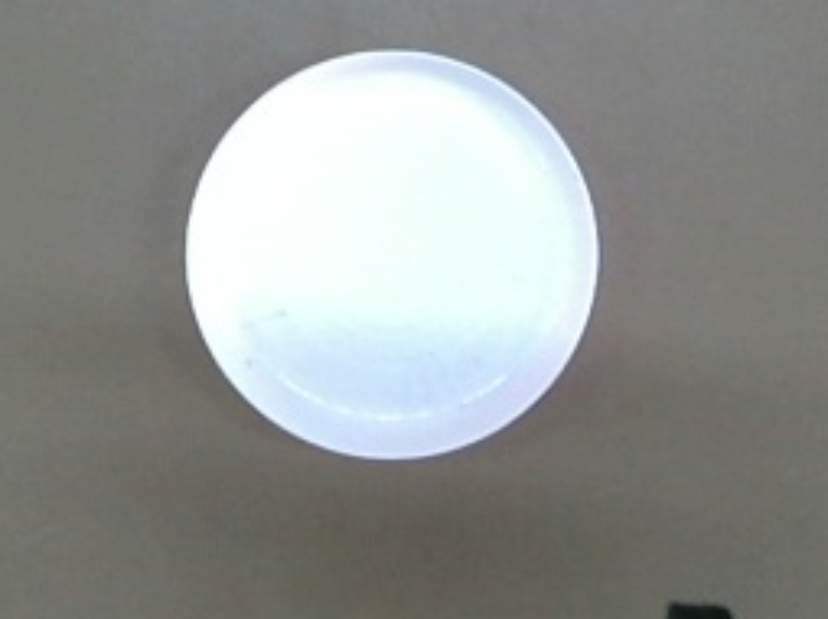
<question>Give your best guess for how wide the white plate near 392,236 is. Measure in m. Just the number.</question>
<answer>0.183</answer>
